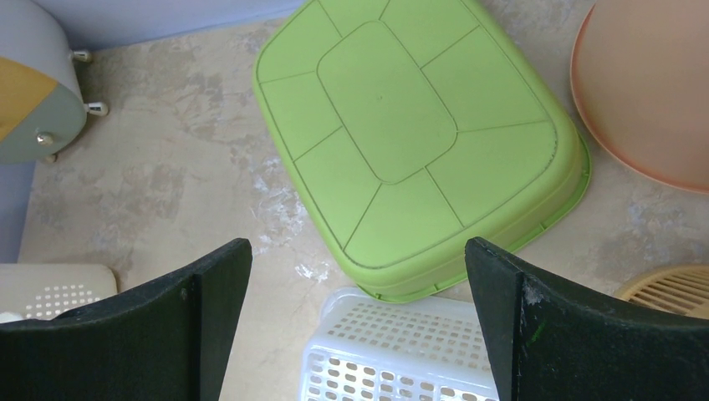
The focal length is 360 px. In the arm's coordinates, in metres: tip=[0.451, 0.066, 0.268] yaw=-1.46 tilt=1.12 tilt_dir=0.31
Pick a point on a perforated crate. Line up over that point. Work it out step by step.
Perforated crate: at (387, 352)
Where the gripper would land: (436, 258)
Gap right in the picture ≈ -0.041 m
Gap up in the picture ≈ -0.076 m
Picture right, in the arm's axes = (cos(yaw), sin(yaw)) = (cos(-1.46), sin(-1.46)) = (0.111, -0.994)
Picture up, in the arm's axes = (-sin(yaw), cos(yaw)) = (0.994, 0.111)
Move = gap right * picture right + gap up * picture up = -0.041 * (0.111, -0.994) + (-0.076) * (0.994, 0.111) = (-0.080, 0.032) m
New position = tip + move = (0.451, 0.066) + (-0.080, 0.032) = (0.371, 0.098) m
Distance to move = sqrt((-0.080)^2 + 0.032^2) = 0.086 m
Already lined up (within 0.02 m)? 0.086 >= 0.02, so no
